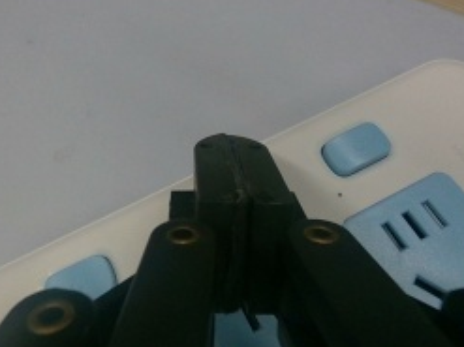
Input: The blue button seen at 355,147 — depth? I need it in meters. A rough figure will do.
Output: 0.11 m
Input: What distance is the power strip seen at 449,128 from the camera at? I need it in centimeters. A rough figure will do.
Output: 12 cm
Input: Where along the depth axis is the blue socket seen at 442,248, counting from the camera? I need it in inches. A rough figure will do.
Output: 4 in
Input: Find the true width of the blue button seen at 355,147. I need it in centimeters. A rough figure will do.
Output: 1 cm
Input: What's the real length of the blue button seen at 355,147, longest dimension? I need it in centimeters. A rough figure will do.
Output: 2 cm
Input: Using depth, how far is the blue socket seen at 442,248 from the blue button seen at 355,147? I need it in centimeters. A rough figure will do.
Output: 3 cm
